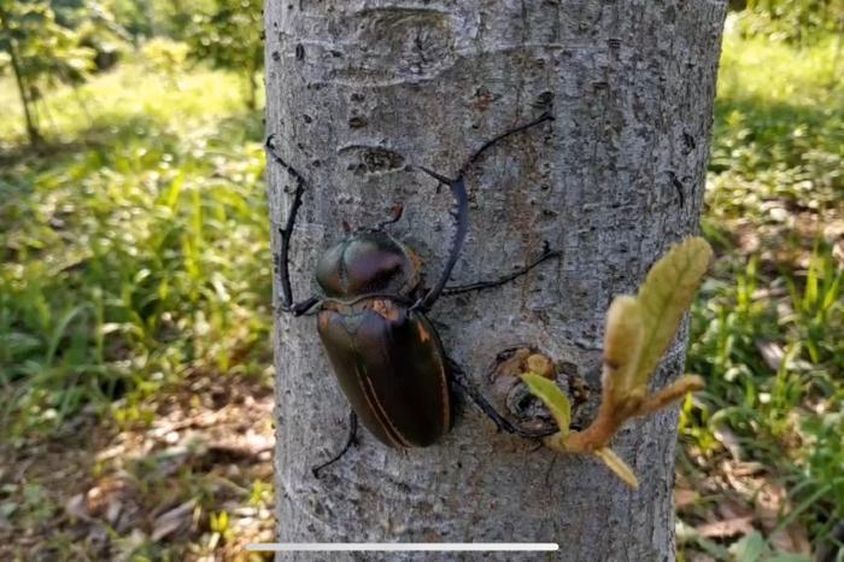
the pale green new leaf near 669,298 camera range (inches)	9.8
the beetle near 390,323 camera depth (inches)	12.9
